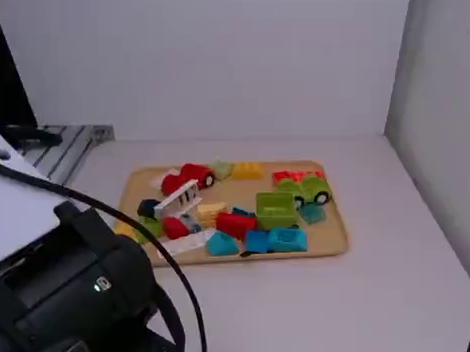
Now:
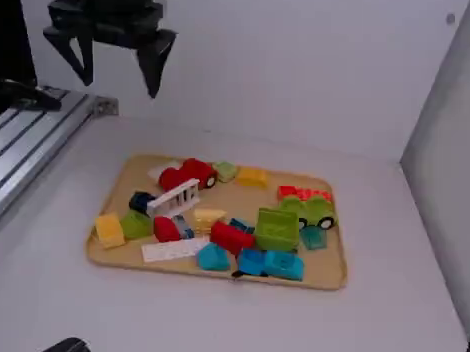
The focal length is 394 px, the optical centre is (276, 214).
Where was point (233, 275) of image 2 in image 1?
[242, 256]
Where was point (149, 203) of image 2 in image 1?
[155, 207]
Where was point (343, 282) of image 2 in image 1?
[346, 246]
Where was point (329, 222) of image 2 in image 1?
[324, 196]
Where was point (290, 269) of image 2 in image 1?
[294, 242]
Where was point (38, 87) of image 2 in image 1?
[39, 127]
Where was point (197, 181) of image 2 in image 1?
[196, 181]
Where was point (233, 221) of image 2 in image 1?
[234, 210]
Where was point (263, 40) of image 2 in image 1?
[234, 44]
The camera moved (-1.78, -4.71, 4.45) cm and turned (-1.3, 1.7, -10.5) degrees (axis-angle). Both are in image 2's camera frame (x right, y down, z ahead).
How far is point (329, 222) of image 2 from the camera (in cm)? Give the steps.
Match in image 1: (324, 196)
Lens distortion: small
Without the rotation = (324, 196) rotated by (1.3, -1.7, 10.5) degrees = (316, 195)
Shift in y = 195 - 222 = -27 px
Pixels from centre = 195 - 214 = -19 px
Depth = (focal length × move down - pixels from centre × move ahead) / shift = (394 × (-4.71) - (-19) × 4.45) / (-27) = (-1855.74 - (-84.55)) / (-27) = -1771.19 / (-27) = 65.6 cm
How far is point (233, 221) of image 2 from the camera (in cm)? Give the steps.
Match in image 1: (234, 210)
Lens distortion: small
Without the rotation = (234, 210) rotated by (1.3, -1.7, 10.5) degrees = (224, 192)
Shift in y = 192 - 221 = -29 px
Pixels from centre = 192 - 214 = -22 px
Depth = (focal length × move down - pixels from centre × move ahead) / shift = (394 × (-4.71) - (-22) × 4.45) / (-29) = (-1855.74 - (-97.9)) / (-29) = -1757.84 / (-29) = 60.6 cm
